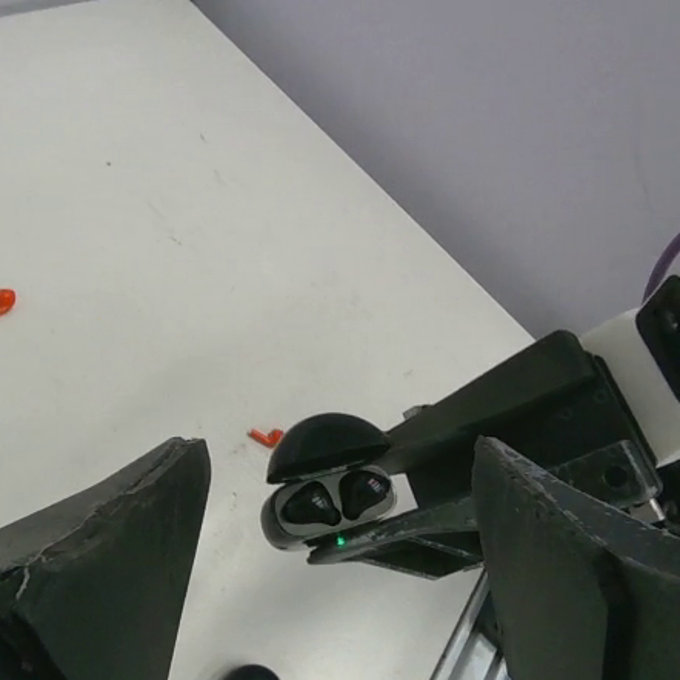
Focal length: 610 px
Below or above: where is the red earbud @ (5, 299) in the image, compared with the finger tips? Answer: Above
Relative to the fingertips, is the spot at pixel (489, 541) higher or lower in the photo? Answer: Lower
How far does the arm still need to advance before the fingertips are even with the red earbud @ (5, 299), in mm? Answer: 244 mm
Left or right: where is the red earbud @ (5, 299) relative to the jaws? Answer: Left
